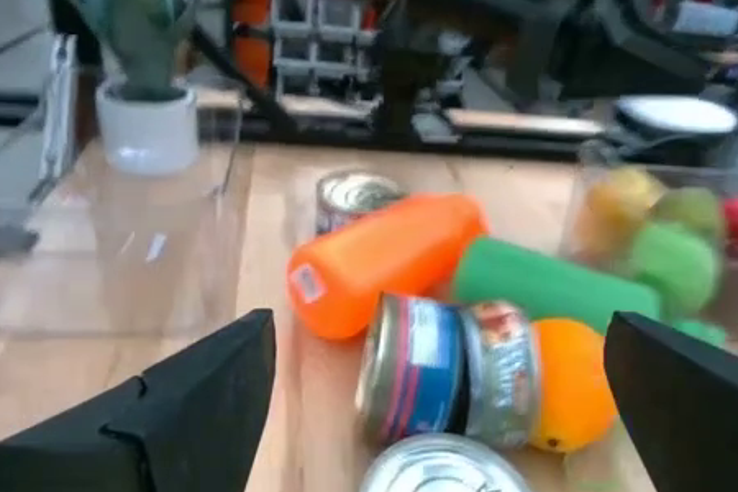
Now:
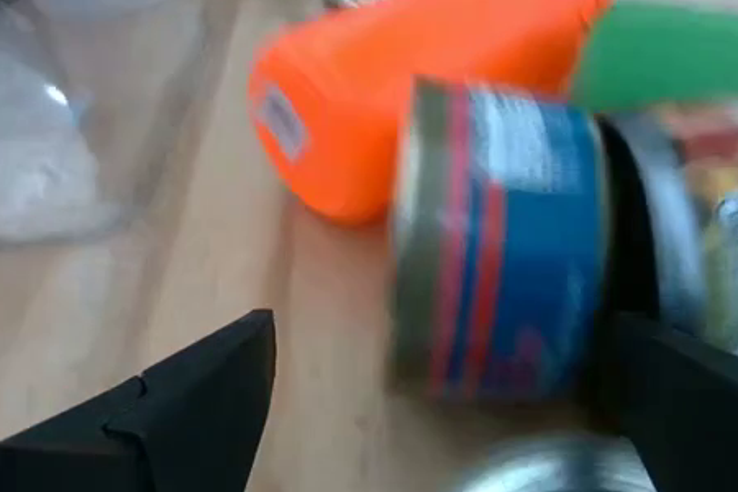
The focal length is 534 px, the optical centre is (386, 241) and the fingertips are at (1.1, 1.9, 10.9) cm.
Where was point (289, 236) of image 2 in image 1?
[298, 345]
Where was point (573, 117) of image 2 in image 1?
[446, 311]
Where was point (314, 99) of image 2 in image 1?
[329, 278]
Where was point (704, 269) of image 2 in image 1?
[484, 370]
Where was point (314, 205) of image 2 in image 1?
[319, 332]
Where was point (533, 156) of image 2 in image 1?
[430, 329]
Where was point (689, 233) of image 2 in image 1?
[480, 357]
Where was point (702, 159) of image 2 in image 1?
[487, 329]
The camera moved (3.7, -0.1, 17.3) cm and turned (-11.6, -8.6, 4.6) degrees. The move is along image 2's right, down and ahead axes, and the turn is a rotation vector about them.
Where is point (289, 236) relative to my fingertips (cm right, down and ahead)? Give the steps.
In image 1: (298, 345)
Lens distortion: small
Corrected for the turn = (298, 345) rotated by (11.6, 8.6, -4.6) degrees = (384, 238)
Disparity in x = 384 - 289 = 95 px
Pixels from centre = 384 - 386 = -2 px
Depth = (focal length × move right - pixels from centre × move ahead) / disparity = (534 × 3.7 - (-2) × 17.3) / 95 = (1975.8 - (-34.6)) / 95 = 2010.4 / 95 = 21.2 cm
Right of the camera = (x - centre x) × depth / focal length = (289 - 386) × 21.2 / 534 = -3.9 cm
Down from the camera = (y - centre y) × depth / focal length = (236 - 241) × 21.2 / 534 = -0.2 cm
From the fingertips = (right, down, depth) - fingertips = (-3.9, -0.2, 21.2) - (1.1, 1.9, 10.9) = (-5.0, -2.1, 10.3) cm
Between the fingers? no
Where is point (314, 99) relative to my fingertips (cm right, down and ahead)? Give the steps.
In image 1: (329, 278)
Lens distortion: small
Corrected for the turn = (329, 278) rotated by (11.6, 8.6, -4.6) degrees = (408, 171)
Disparity in x = 408 - 314 = 94 px
Pixels from centre = 408 - 386 = 22 px
Depth = (focal length × move right - pixels from centre × move ahead) / disparity = (534 × 3.7 - 22 × 17.3) / 94 = (1975.8 - 380.6) / 94 = 1595.2 / 94 = 17.0 cm
Right of the camera = (x - centre x) × depth / focal length = (314 - 386) × 17.0 / 534 = -2.3 cm
Down from the camera = (y - centre y) × depth / focal length = (99 - 241) × 17.0 / 534 = -4.5 cm
From the fingertips = (right, down, depth) - fingertips = (-2.3, -4.5, 17.0) - (1.1, 1.9, 10.9) = (-3.4, -6.4, 6.1) cm
Between the fingers? no
